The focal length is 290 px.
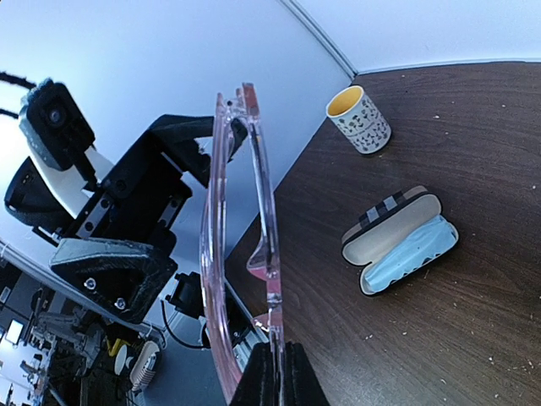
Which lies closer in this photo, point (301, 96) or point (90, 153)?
point (90, 153)

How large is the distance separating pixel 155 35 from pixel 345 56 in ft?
1.853

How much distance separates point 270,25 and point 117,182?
2.430 feet

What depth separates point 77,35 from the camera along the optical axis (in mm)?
501

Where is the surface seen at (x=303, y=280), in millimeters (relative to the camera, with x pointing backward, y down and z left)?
(-515, 146, -52)

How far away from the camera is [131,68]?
58.9cm

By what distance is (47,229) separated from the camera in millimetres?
193

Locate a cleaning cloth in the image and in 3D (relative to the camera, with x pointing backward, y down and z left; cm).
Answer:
[412, 250], at (-36.0, 6.8, -18.9)

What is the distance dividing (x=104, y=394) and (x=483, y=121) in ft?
12.815

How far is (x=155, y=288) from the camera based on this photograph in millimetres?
125

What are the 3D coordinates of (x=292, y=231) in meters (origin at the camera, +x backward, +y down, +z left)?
(-0.620, 0.066, -0.040)

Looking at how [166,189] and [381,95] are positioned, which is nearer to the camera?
[166,189]

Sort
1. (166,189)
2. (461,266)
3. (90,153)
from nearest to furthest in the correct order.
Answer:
(90,153) < (166,189) < (461,266)

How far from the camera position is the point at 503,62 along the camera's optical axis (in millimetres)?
405

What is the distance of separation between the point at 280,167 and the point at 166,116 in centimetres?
64.3

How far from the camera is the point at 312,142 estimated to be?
30.33 inches

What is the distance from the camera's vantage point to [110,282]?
0.448 ft

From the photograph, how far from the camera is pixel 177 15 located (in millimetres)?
602
